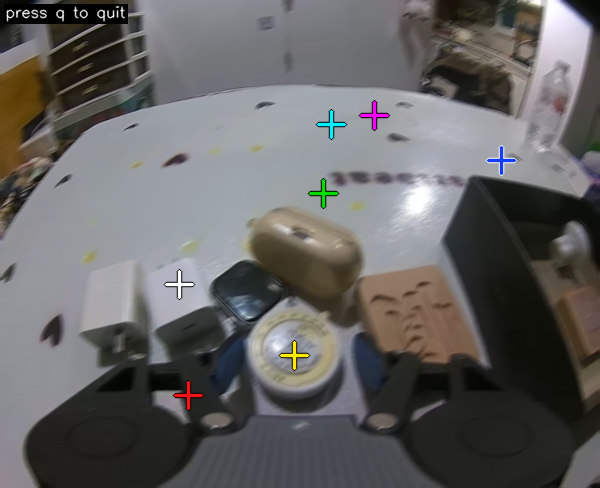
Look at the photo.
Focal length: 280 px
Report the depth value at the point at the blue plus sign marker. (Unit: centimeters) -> 33.1cm
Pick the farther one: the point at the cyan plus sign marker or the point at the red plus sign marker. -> the point at the cyan plus sign marker
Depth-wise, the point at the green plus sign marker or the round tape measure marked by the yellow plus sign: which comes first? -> the round tape measure marked by the yellow plus sign
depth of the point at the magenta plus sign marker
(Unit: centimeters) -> 38.6cm
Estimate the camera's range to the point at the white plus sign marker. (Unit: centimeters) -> 16.2cm
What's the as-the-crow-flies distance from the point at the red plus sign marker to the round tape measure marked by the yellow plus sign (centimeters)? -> 8.1cm
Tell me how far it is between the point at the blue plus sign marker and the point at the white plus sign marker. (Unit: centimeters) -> 46.9cm
